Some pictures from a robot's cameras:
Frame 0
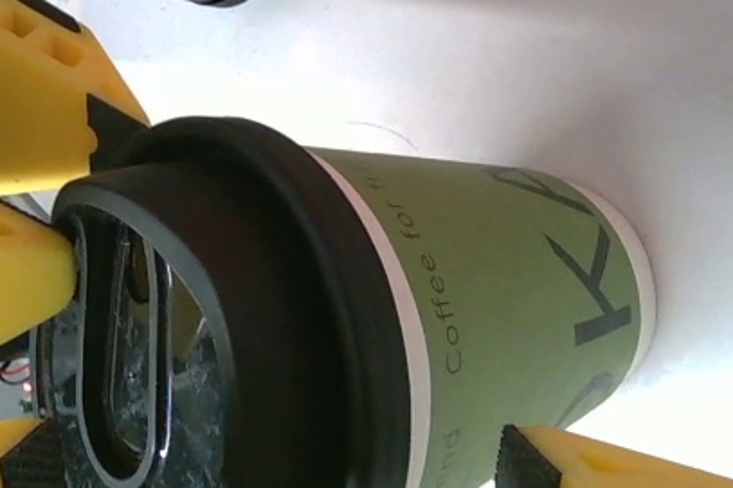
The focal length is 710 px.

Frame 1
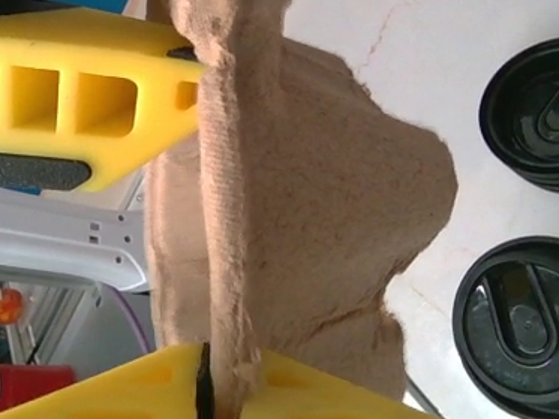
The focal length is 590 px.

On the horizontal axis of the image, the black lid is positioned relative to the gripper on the right.
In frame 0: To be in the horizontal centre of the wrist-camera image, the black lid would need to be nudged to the right.
